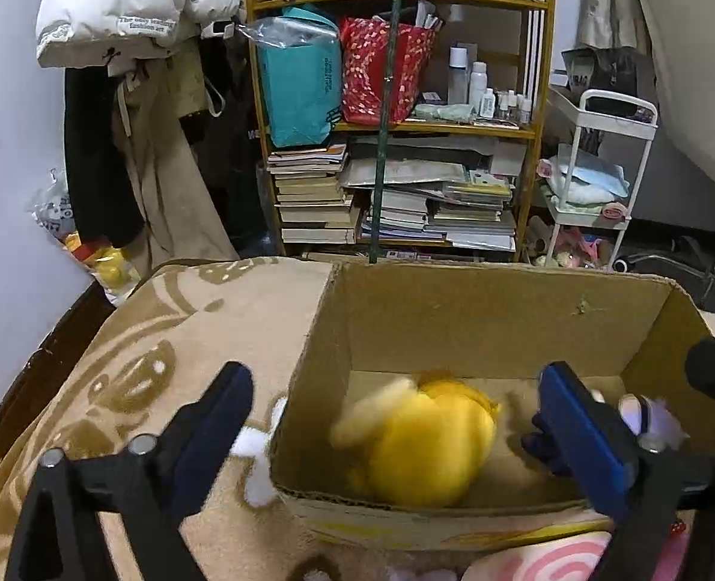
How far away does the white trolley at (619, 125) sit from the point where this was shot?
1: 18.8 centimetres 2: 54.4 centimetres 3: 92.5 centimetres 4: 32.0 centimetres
2

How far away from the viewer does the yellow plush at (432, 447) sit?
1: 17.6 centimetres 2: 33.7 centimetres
1

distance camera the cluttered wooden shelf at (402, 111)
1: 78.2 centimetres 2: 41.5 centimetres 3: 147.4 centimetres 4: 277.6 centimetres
1

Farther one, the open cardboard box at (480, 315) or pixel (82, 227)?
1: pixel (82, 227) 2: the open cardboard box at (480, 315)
1

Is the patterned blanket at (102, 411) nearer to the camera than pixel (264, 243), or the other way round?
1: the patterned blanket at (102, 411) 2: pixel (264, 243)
1

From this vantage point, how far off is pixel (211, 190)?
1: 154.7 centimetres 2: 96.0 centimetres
2

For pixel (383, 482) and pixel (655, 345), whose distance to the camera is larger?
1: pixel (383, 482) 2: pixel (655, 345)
2

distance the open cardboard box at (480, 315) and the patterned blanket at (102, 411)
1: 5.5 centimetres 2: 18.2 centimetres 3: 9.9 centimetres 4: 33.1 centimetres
4

